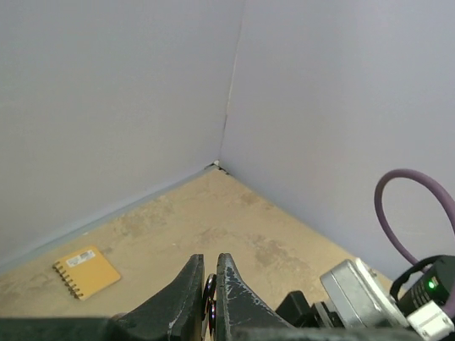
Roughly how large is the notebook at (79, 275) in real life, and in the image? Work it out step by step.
Physical size ~ 8.2 cm
Edge pixels: (66, 285), (105, 258)
Size in pixels = sqrt((105 - 66)**2 + (285 - 258)**2) = 47 px
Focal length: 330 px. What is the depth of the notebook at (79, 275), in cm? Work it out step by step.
Depth = focal length * physical size / size in pixels = 330 * 8.2 / 47 = 57.6 cm
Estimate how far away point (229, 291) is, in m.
0.098
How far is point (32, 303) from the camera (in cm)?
55.3
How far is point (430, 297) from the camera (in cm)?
23.5
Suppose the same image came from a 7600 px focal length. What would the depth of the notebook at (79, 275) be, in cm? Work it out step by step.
Depth = focal length * physical size / size in pixels = 7600 * 8.2 / 47 = 1326.0 cm
